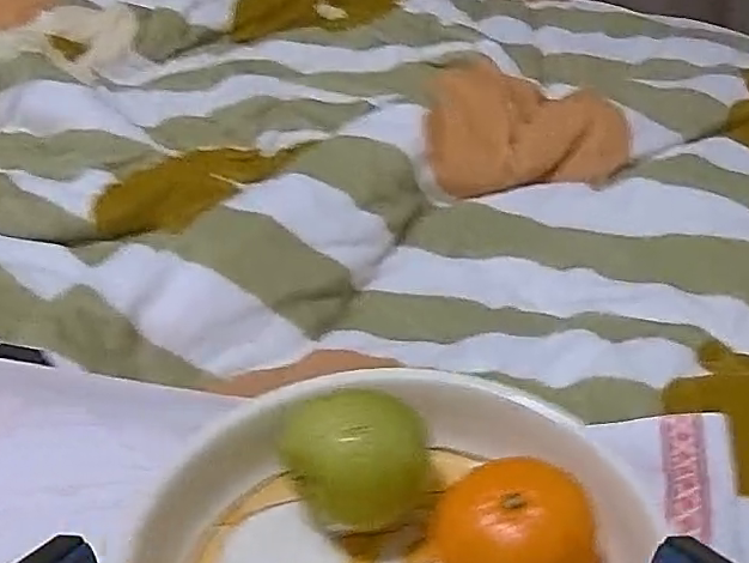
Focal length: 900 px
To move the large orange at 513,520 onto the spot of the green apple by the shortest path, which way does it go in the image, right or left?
left
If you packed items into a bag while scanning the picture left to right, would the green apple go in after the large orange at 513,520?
no
